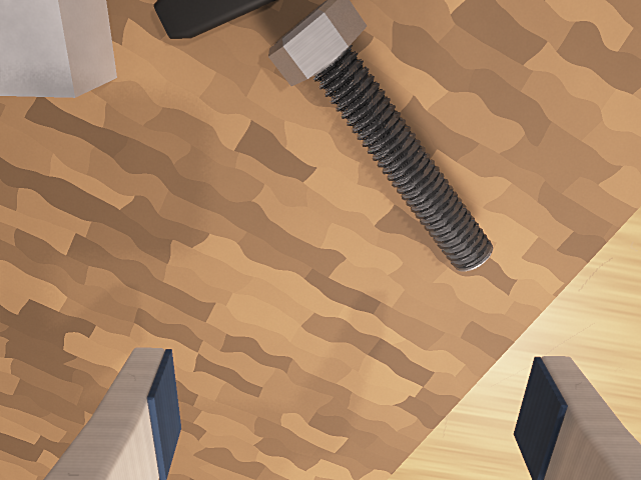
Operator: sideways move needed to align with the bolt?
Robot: right by 1.2 cm
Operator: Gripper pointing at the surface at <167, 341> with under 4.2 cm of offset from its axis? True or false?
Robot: false
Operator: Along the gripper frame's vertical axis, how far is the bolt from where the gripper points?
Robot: up by 3.9 cm
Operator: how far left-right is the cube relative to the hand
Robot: left by 7.8 cm
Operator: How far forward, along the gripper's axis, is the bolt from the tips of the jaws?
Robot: about 7.3 cm
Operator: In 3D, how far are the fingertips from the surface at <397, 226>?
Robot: about 9.3 cm
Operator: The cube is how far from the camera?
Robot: about 14.5 cm
